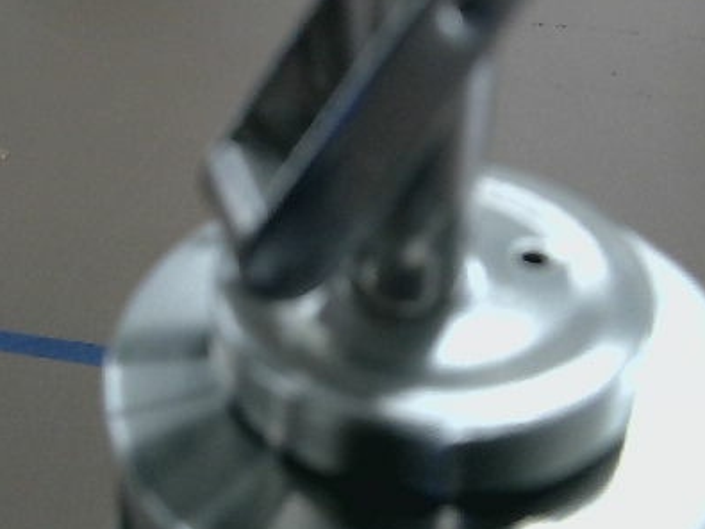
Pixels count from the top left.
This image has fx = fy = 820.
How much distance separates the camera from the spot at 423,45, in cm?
10.0 cm

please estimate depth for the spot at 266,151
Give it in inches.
5.1 in

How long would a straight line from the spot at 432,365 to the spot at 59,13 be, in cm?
47.4 cm

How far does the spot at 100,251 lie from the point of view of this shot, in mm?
335 mm

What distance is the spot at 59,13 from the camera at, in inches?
20.3 in

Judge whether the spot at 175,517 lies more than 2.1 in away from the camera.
yes

